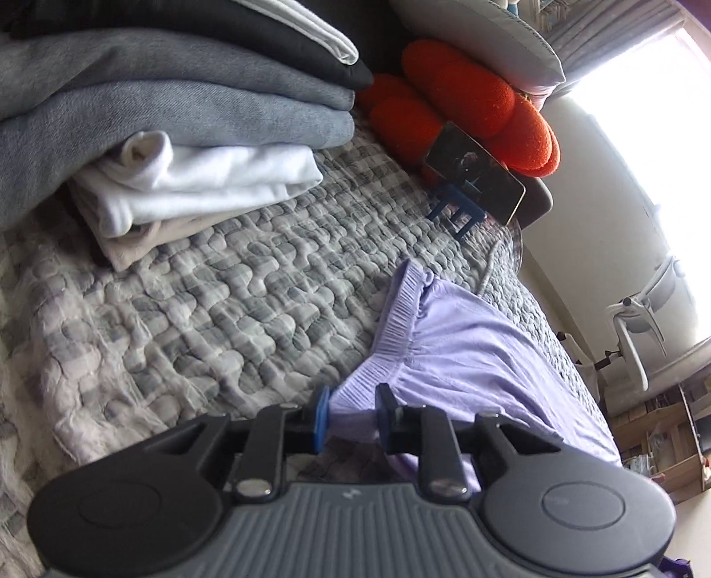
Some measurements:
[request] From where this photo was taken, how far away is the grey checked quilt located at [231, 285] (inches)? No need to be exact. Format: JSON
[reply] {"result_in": 8}
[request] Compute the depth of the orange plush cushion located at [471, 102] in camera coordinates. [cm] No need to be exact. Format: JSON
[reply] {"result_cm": 40}
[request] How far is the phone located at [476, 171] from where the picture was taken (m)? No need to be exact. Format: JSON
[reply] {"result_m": 0.41}
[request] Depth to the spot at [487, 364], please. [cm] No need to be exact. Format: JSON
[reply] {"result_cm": 29}
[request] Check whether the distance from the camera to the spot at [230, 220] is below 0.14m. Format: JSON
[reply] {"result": false}
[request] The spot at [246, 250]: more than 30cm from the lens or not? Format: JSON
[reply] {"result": false}
